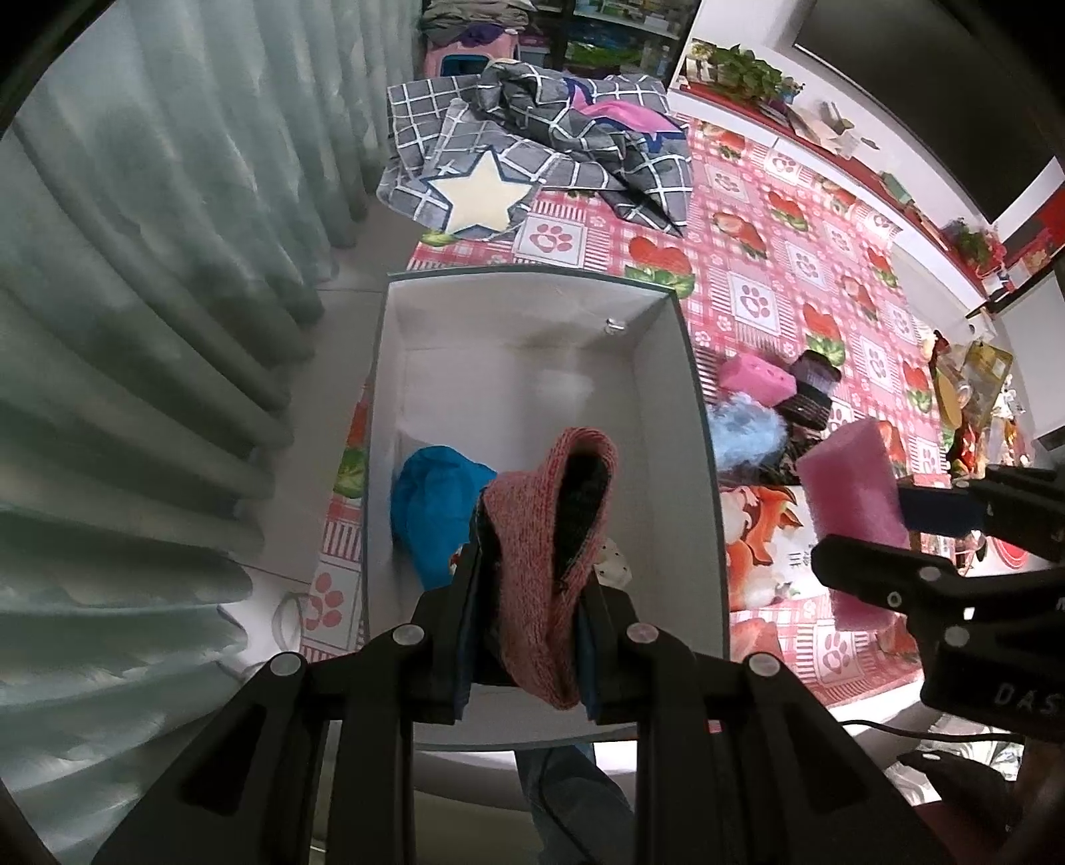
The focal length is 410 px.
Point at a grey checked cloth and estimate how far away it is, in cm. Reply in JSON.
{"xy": [533, 147], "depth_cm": 35.2}
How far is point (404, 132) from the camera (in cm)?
39.1
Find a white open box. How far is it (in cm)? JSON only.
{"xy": [673, 400], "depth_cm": 27.7}
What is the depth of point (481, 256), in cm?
36.8
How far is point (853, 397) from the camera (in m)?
0.386
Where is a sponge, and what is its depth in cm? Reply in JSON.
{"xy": [852, 506], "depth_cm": 10.1}
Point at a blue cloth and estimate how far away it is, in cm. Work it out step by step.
Position in the image: (433, 513)
Edge pixels: (412, 562), (456, 450)
Apparent size = √((456 - 412)² + (562 - 450)²) = 120 px
True size ≈ 7.7 cm
Distance = focal length · true size / apparent size = 410 · 7.7 / 120 = 26.3 cm
